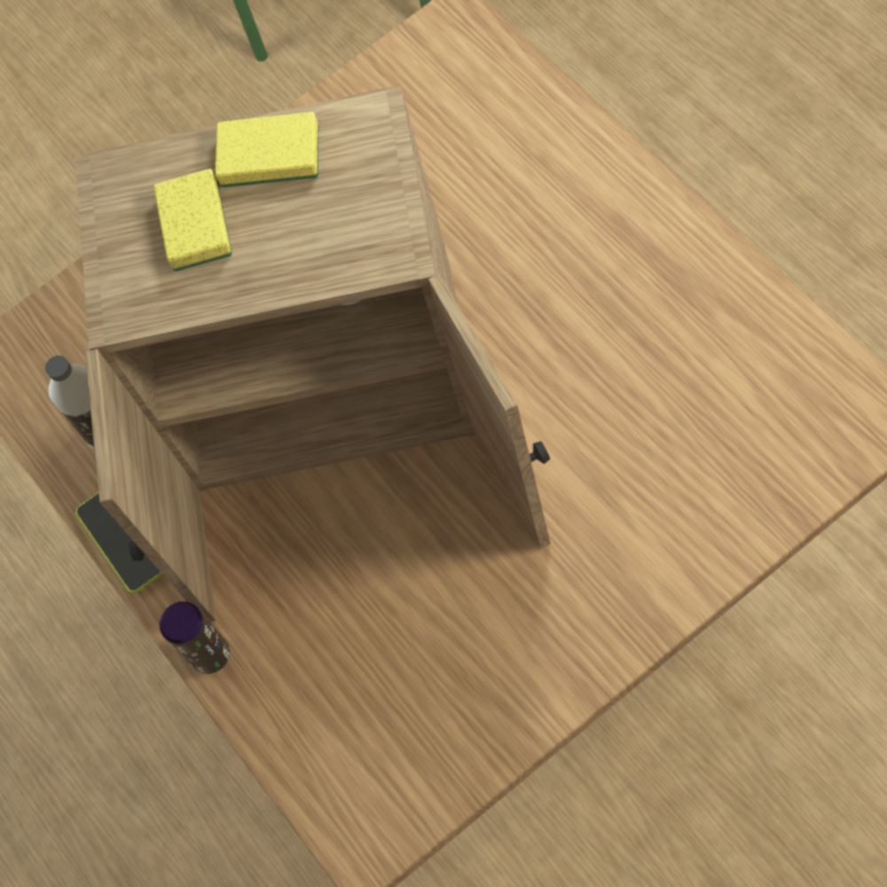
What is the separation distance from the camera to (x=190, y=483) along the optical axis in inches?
84.18

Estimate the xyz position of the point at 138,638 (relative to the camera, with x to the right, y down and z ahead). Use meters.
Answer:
(-0.571, 0.365, 3.129)

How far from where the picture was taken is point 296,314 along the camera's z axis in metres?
2.029

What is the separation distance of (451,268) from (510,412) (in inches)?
23.12

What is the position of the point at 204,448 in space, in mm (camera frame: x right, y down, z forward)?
(-314, 6, 2195)

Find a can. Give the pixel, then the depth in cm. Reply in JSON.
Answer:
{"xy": [194, 637], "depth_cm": 196.7}

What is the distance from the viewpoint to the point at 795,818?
282.4 cm

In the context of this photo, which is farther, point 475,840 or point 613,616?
point 475,840

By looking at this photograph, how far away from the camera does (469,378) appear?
1.887m

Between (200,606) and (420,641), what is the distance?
27.5 cm

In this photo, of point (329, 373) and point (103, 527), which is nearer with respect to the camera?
point (329, 373)

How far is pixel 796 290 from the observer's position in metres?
2.185

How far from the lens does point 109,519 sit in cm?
218.3

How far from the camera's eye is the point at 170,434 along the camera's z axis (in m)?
2.048

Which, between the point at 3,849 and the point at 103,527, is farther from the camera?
the point at 3,849

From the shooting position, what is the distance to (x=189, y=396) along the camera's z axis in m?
2.004

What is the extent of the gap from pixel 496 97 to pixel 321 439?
0.577 metres

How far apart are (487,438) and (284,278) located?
1.171ft
